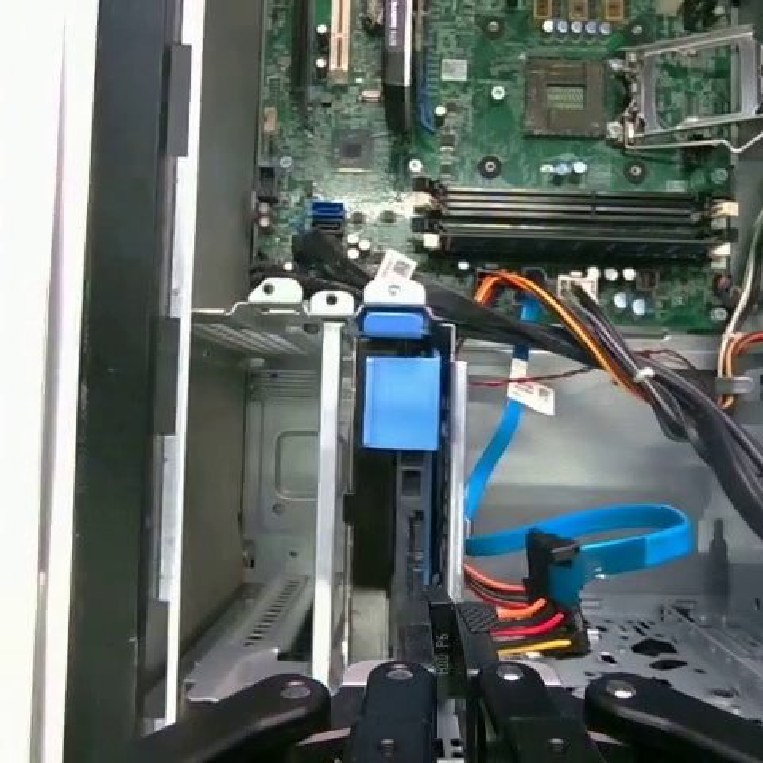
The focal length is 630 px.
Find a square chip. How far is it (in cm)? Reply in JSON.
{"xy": [563, 107], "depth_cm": 32.5}
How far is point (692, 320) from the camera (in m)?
0.322
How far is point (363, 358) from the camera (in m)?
0.184
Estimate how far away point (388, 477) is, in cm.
18.4
